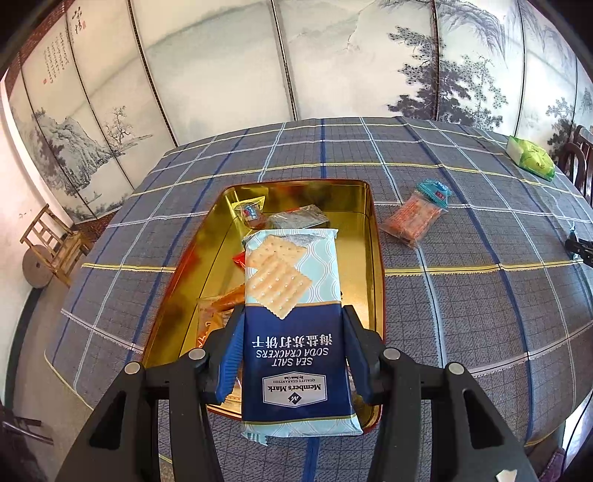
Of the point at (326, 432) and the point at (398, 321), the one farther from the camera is the point at (398, 321).
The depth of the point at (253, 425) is 0.082 metres.
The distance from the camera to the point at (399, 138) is 0.412 metres.
